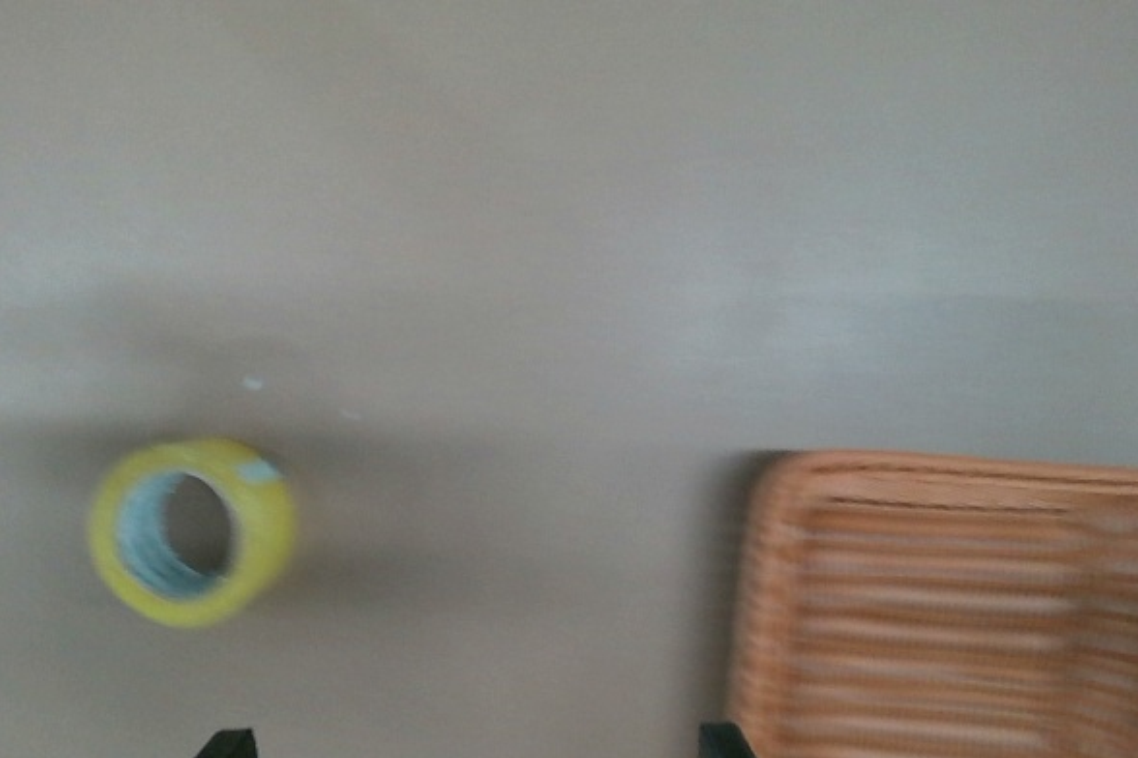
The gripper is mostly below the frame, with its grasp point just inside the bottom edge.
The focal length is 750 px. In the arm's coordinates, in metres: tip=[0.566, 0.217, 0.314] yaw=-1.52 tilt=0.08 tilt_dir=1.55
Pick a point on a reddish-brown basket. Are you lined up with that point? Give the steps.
Reddish-brown basket: pixel (939, 658)
Going straight down, the gripper lands at: (546, 508)
Error right in the image ≈ 0.245 m
Error up in the image ≈ -0.095 m
Image right, in the arm's axes = (cos(yaw), sin(yaw)) = (cos(-1.52), sin(-1.52)) = (0.051, -0.999)
Image up, in the arm's axes = (-sin(yaw), cos(yaw)) = (0.999, 0.051)
Move = error right * image right + error up * image up = 0.245 * (0.051, -0.999) + (-0.095) * (0.999, 0.051) = (-0.082, -0.250) m
Target = tip + move = (0.566, 0.217) + (-0.082, -0.250) = (0.484, -0.033) m
Length of the move = sqrt((-0.082)^2 + (-0.250)^2) = 0.263 m
Lined up (within 0.02 m)? 0.263 >= 0.02, so no
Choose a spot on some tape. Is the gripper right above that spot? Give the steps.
Tape: pixel (140, 565)
Going straight down, the gripper lands at: (546, 508)
Error right in the image ≈ -0.243 m
Error up in the image ≈ -0.029 m
Image right, in the arm's axes = (cos(yaw), sin(yaw)) = (cos(-1.52), sin(-1.52)) = (0.051, -0.999)
Image up, in the arm's axes = (-sin(yaw), cos(yaw)) = (0.999, 0.051)
Move = error right * image right + error up * image up = -0.243 * (0.051, -0.999) + (-0.029) * (0.999, 0.051) = (-0.041, 0.241) m
Target = tip + move = (0.566, 0.217) + (-0.041, 0.241) = (0.525, 0.458) m
Length of the move = sqrt((-0.041)^2 + 0.241^2) = 0.244 m
Lined up (within 0.02 m)? 0.244 >= 0.02, so no
